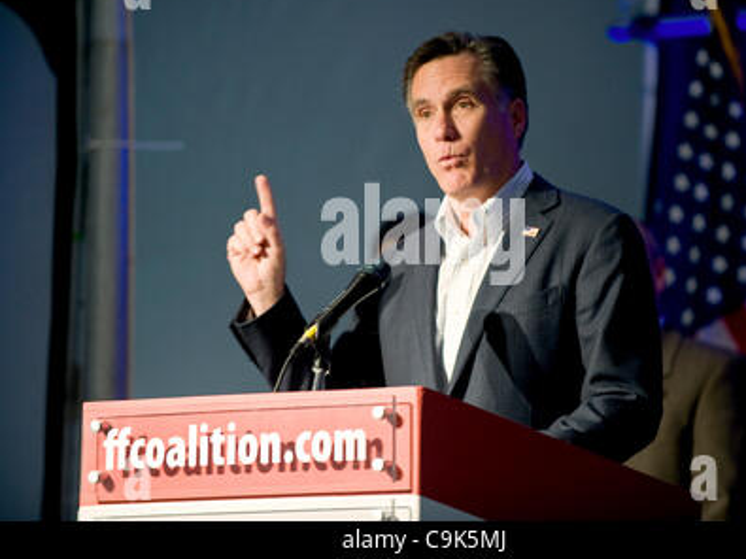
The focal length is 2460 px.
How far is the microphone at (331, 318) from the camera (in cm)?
408.2
